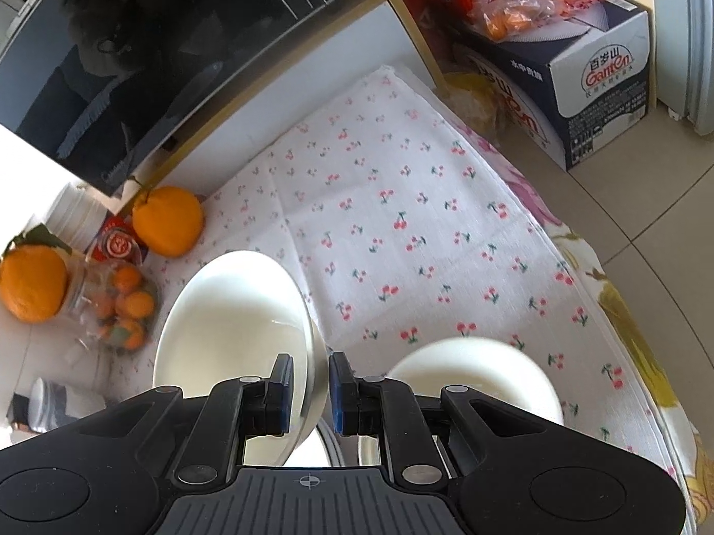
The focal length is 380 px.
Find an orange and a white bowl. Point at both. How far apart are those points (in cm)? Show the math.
Orange: at (168, 216), depth ≈ 46.3 cm
White bowl: at (239, 313), depth ≈ 19.5 cm
Difference in the image plane ≈ 17.1 cm
Depth difference = 46.3 - 19.5 = 26.8 cm
Distance = √(difference in the image plane² + depth difference²) = √(17.1² + 26.8²) = 31.8 cm
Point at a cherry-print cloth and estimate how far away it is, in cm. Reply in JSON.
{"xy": [405, 243], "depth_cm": 31.9}
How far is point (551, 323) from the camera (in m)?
0.219
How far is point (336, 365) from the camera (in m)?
0.122
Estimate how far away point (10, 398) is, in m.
0.386
